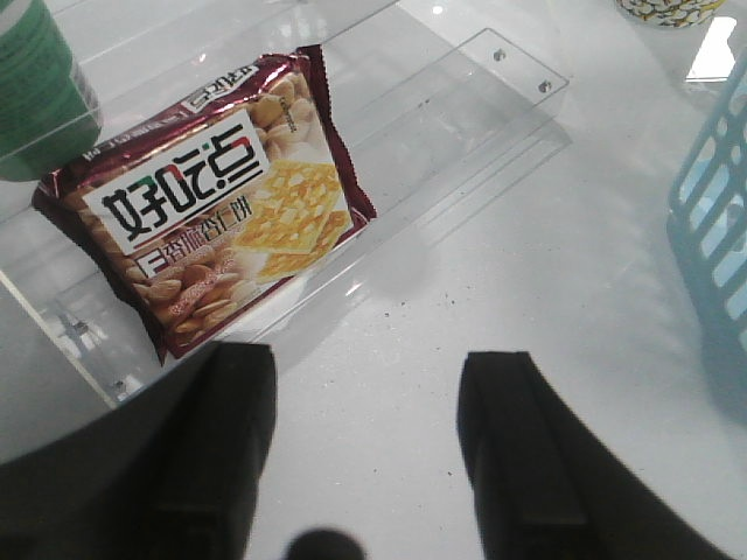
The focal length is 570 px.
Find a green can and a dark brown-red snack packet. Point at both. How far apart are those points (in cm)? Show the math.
Green can: at (50, 123), depth ≈ 25.3 cm
Dark brown-red snack packet: at (199, 209), depth ≈ 27.0 cm
Difference in the image plane ≈ 7.0 cm
Depth difference = 27.0 − 25.3 = 1.7 cm
Distance = √(difference in the image plane² + depth difference²) = √(7.0² + 1.7²) = 7.2 cm
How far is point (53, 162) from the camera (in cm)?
25.5
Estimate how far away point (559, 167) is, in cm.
40.2
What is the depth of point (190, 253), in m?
0.279
